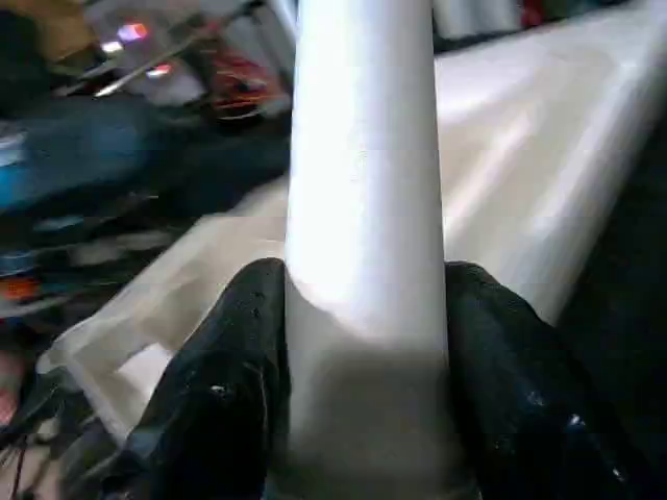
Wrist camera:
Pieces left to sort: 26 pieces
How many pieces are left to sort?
There are 26 pieces left to sort.
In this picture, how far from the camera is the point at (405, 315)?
That's 8.4 cm.
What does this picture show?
A smooth white cylinder stands upright between two dark gripper fingers, with a blurry, cluttered background behind it.
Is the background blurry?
Yes, it is.
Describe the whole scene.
Two shiny black fingers sit on either side of a white cylindrical object that runs up to the top of the view. Behind them is a long, pale tray-like object lying at a slant. The left side is a blurred jumble of dark and colourful things, while the right edge is mostly dark.
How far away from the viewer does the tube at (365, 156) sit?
Looks like 9.1 cm.
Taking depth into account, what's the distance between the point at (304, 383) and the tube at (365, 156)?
Best guess: 5.0 cm.
